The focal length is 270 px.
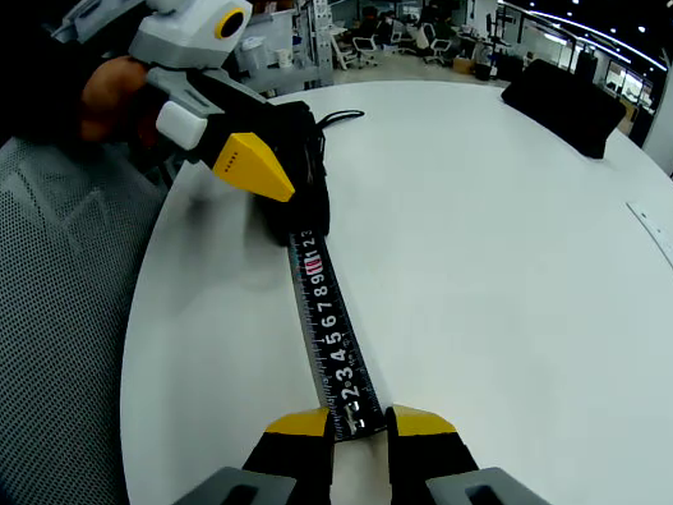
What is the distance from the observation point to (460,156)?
26.0 centimetres

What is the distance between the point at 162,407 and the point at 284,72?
3.594 ft

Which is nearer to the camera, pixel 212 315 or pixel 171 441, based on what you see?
pixel 171 441

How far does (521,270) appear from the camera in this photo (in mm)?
161

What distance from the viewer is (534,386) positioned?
4.31 inches

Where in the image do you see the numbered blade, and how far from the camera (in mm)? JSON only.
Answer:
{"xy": [331, 331], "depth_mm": 136}

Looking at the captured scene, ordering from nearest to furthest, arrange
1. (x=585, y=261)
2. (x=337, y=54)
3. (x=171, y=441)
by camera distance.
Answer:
(x=171, y=441) → (x=585, y=261) → (x=337, y=54)

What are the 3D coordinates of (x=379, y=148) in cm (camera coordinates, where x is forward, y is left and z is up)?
(27.7, -4.6, 11.3)

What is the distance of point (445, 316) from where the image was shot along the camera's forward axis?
14.7 cm

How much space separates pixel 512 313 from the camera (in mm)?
142

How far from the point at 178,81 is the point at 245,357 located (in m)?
0.18

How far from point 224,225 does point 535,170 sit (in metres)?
0.34

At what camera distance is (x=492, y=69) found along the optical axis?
319.2 centimetres

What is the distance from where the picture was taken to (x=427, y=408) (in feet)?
0.38

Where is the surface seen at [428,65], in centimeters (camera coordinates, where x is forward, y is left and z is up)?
(366.0, -149.2, 326.6)

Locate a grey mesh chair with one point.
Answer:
(23,349)

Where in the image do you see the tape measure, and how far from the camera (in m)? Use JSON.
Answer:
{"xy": [303, 170], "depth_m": 0.159}

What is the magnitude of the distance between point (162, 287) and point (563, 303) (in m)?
0.30

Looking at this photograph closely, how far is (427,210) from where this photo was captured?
20.7 centimetres

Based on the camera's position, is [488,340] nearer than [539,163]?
Yes
